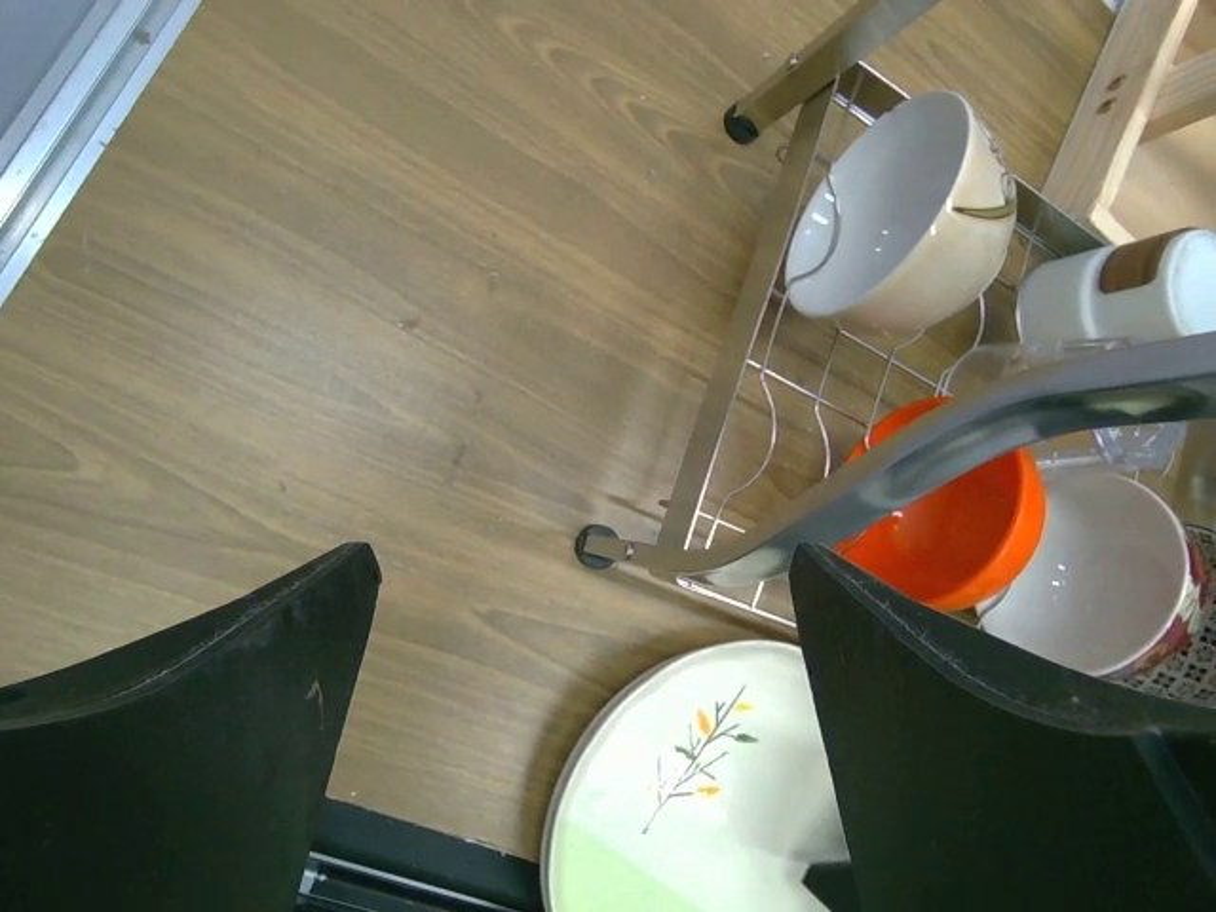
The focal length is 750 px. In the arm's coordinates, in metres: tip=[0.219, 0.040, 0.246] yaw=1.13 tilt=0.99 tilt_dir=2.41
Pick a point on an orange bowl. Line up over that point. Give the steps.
Orange bowl: pixel (956, 546)
Where the gripper would land: (414, 527)
Error right in the picture ≈ 0.242 m
Error up in the picture ≈ -0.011 m
Picture right, in the arm's axes = (cos(yaw), sin(yaw)) = (cos(1.13), sin(1.13)) = (0.427, 0.904)
Picture up, in the arm's axes = (-sin(yaw), cos(yaw)) = (-0.904, 0.427)
Move = error right × picture right + error up × picture up = 0.242 × (0.427, 0.904) + (-0.011) × (-0.904, 0.427) = (0.113, 0.214) m
Goal = tip + move = (0.219, 0.040) + (0.113, 0.214) = (0.332, 0.254) m
Length of the move = √(0.113² + 0.214²) = 0.242 m
Already lined up (within 0.02 m)? 0.242 ≥ 0.02, so no
